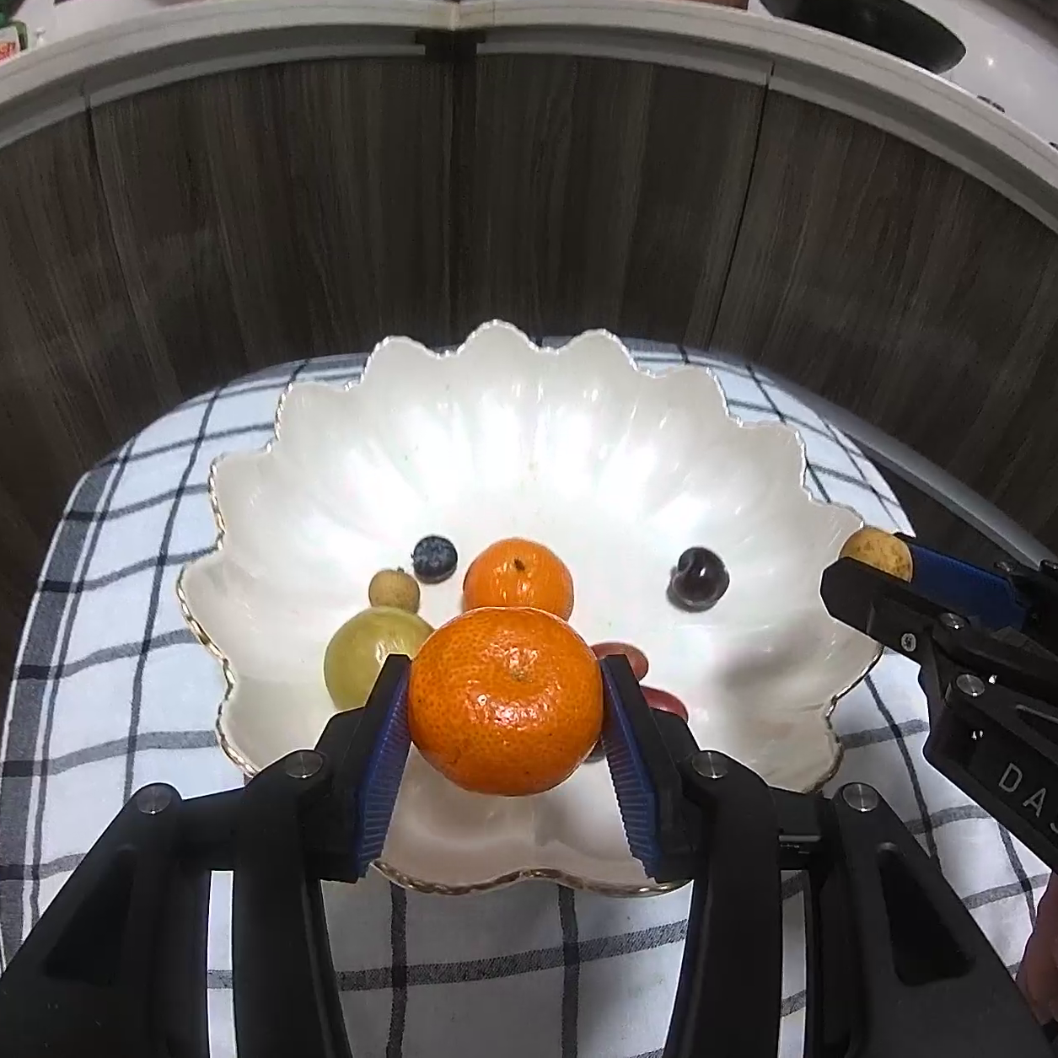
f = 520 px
The mandarin at pixel <504, 699> less wide than 9.4 cm? Reply YES or NO.
YES
Calculate the distance from the mandarin at pixel <504, 699> to the white scalloped bowl at pixel <512, 432>. Answer in cm.
22 cm
Which one is less deep in the scene, the white scalloped bowl at pixel <512, 432> or the blue-checked cloth at pixel <115, 636>?
The blue-checked cloth
